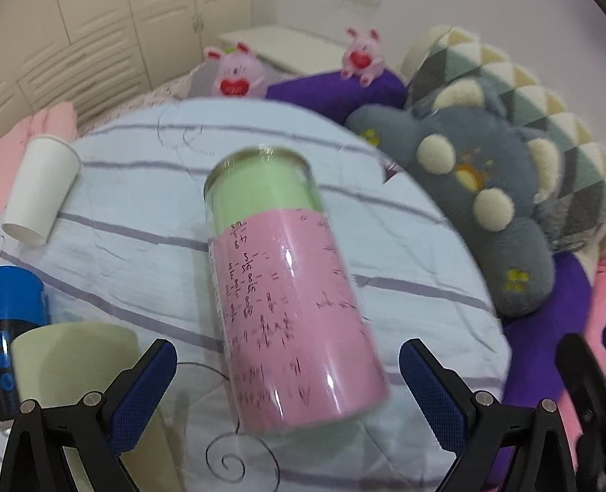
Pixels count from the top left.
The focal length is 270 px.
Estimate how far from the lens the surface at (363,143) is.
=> Close to 9.6 inches.
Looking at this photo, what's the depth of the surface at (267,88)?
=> I'd estimate 19.4 inches.
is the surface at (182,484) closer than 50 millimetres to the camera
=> no
